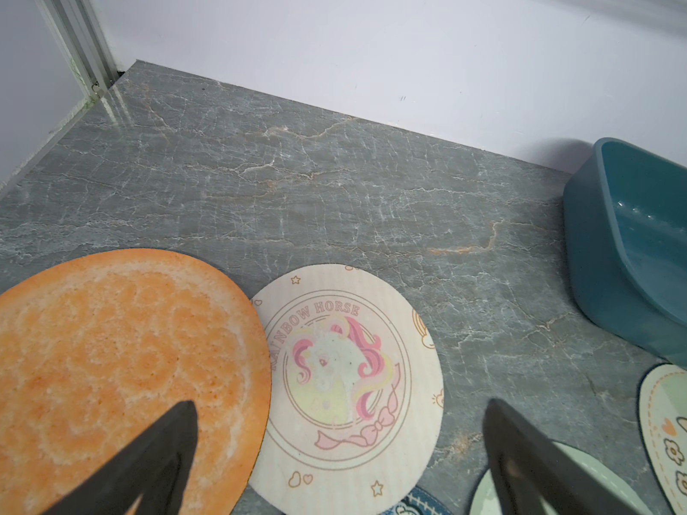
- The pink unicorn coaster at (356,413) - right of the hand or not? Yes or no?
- Yes.
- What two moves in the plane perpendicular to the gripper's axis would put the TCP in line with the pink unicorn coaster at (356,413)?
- Right 19 millimetres and down 112 millimetres.
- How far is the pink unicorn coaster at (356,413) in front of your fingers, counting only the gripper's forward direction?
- 81 millimetres.
